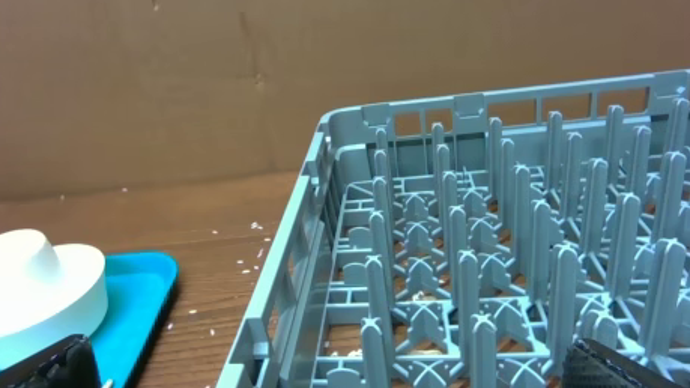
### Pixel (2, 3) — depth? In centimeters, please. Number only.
56.0

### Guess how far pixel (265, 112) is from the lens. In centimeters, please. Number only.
61.2

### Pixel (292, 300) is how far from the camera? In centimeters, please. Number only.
29.8

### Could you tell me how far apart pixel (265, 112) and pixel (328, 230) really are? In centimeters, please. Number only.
24.1

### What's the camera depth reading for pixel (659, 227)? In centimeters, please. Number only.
38.0

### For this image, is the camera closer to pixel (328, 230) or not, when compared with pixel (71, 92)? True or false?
True.

